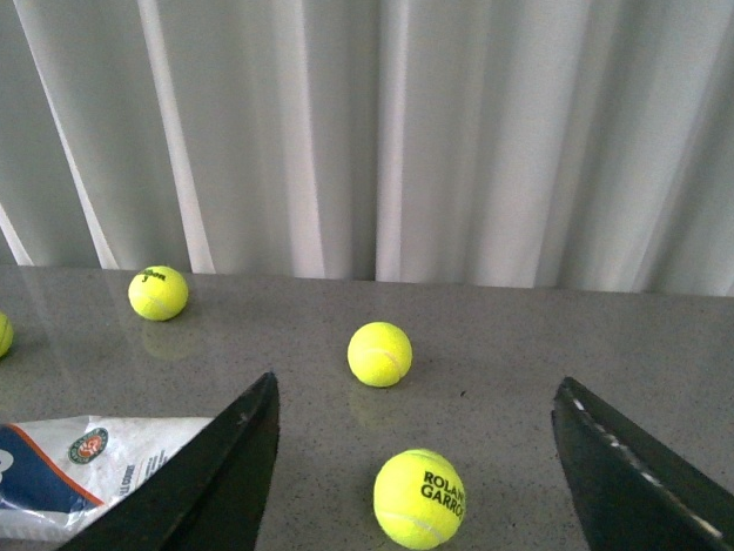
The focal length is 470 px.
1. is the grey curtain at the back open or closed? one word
Closed
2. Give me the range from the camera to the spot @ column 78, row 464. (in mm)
Approx. 346 mm.
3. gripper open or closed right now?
open, fingers apart
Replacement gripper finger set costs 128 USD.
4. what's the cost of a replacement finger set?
A replacement finger set costs 128 USD.
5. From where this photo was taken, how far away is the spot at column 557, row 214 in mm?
Approx. 660 mm.
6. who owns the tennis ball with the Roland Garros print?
can't tell from the photo
